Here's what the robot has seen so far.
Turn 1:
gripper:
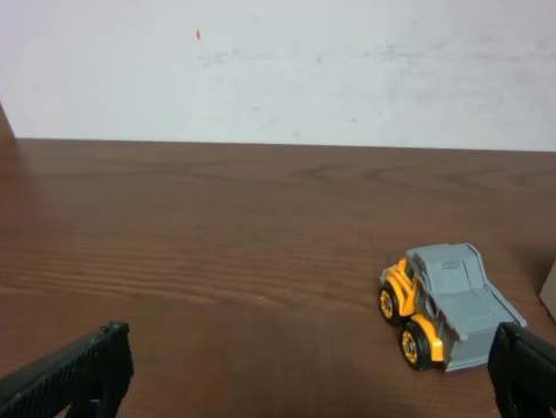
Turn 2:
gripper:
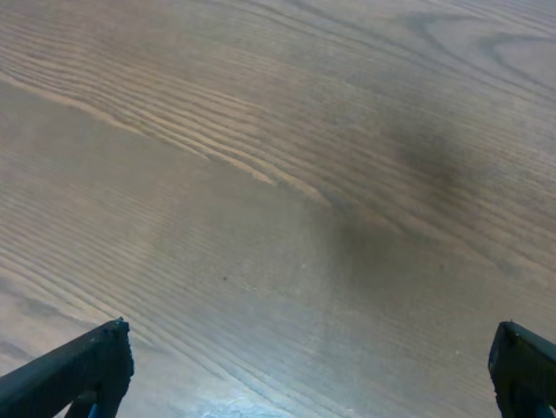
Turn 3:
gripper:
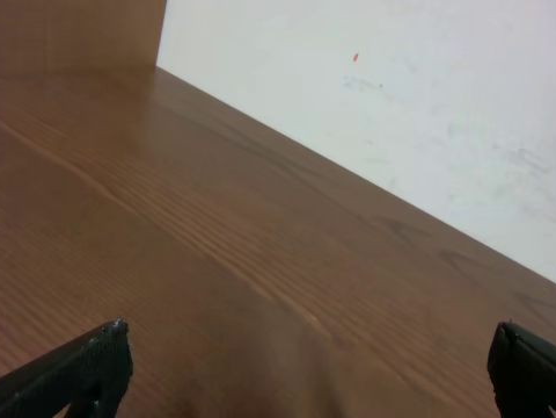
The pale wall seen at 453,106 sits 52.9 centimetres from the camera.
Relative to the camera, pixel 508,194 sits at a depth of 53.4 centimetres.
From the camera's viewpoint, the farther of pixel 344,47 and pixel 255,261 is pixel 344,47.
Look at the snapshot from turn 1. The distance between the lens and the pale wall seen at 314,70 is 55.6 centimetres.
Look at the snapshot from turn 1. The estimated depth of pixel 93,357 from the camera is 8.4 centimetres.
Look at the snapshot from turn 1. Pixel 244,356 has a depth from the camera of 28.9 centimetres.
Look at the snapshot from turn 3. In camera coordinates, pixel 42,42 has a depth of 54.6 centimetres.
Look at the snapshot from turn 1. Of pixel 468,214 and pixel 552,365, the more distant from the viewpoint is pixel 468,214.
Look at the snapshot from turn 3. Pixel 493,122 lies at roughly 51.1 centimetres from the camera.
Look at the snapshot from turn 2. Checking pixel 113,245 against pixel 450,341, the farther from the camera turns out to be pixel 113,245.
